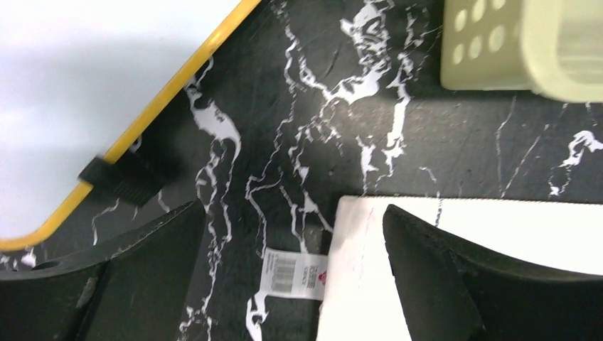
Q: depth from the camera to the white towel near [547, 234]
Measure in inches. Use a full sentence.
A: The white towel near [547, 234] has a depth from the camera of 7.2 in.
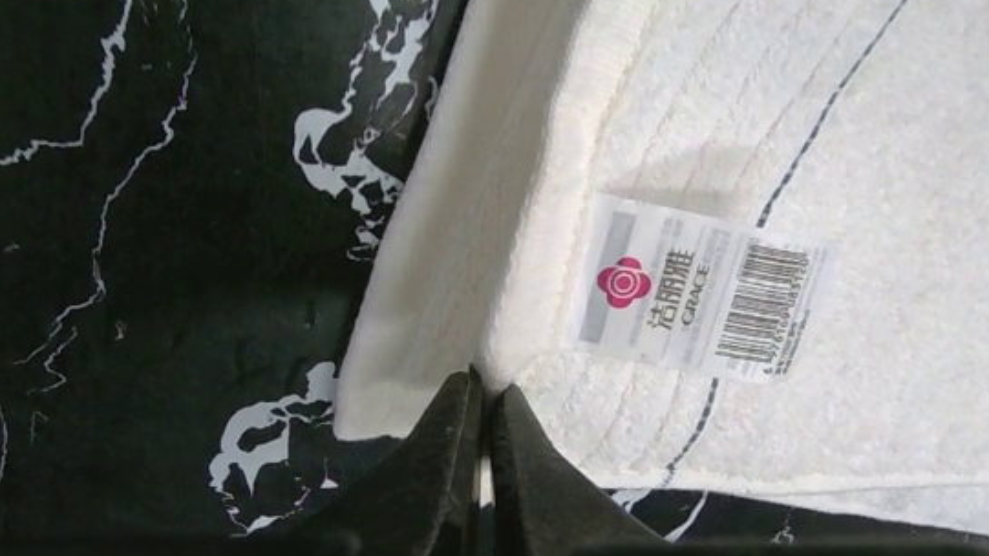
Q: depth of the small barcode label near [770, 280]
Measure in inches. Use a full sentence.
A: The small barcode label near [770, 280] has a depth from the camera of 7.7 in.
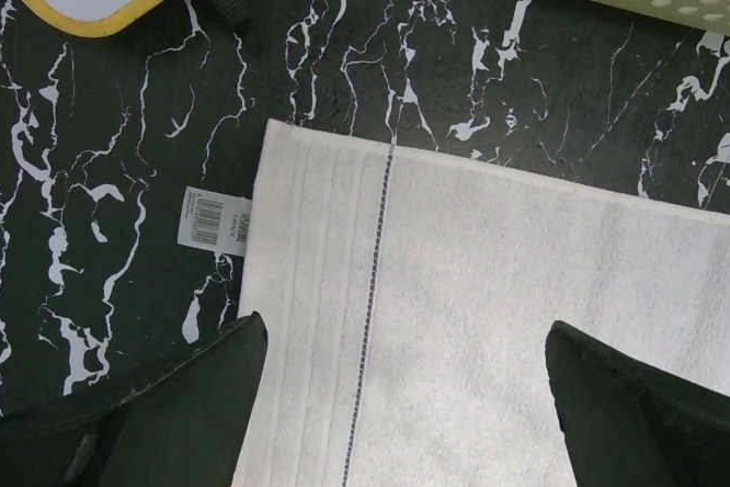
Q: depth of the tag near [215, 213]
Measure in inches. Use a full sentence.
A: The tag near [215, 213] has a depth from the camera of 9.5 in.
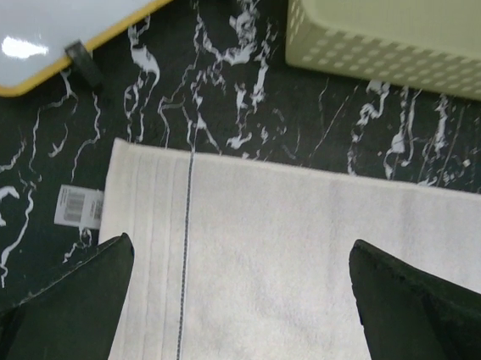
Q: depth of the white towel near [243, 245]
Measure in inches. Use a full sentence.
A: The white towel near [243, 245] has a depth from the camera of 12.3 in.
